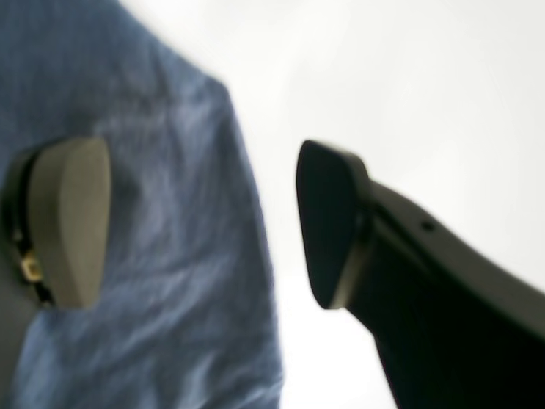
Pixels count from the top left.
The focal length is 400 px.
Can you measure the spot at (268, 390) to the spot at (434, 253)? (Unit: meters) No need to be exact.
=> They're about 0.14 m apart.
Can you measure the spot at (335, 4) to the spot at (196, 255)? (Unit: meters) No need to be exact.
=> They're about 0.13 m apart.
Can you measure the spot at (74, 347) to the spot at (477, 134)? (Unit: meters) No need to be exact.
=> They're about 0.22 m apart.
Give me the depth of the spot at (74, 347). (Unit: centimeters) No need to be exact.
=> Maybe 15 cm.
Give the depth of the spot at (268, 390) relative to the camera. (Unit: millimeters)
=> I'd say 190 mm.
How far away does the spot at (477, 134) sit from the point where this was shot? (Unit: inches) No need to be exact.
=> Estimated at 9 in.
